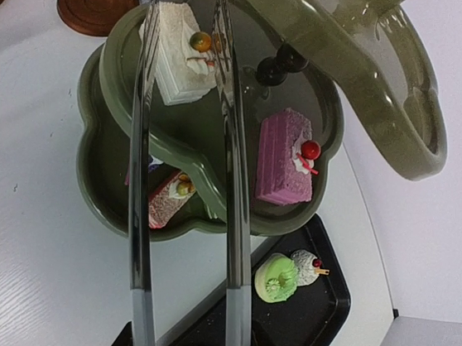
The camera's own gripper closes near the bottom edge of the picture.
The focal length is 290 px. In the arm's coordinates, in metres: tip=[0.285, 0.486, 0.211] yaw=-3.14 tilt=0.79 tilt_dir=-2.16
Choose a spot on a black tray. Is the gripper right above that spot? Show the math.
Black tray: at (294, 330)
Where the gripper would land: (193, 335)
Gap right in the picture ≈ 0.303 m
Gap up in the picture ≈ -0.122 m
Picture right, in the arm's axes = (cos(yaw), sin(yaw)) = (cos(-3.14), sin(-3.14)) = (-1.000, -0.002)
Picture up, in the arm's axes = (-sin(yaw), cos(yaw)) = (0.002, -1.000)
Move = gap right × picture right + gap up × picture up = 0.303 × (-1.000, -0.002) + (-0.122) × (0.002, -1.000) = (-0.303, 0.121) m
New position = tip + move = (0.285, 0.486) + (-0.303, 0.121) = (-0.018, 0.607) m
Length of the move = √((-0.303)² + 0.121²) = 0.326 m
Lined up (within 0.02 m)? 0.326 ≥ 0.02, so no
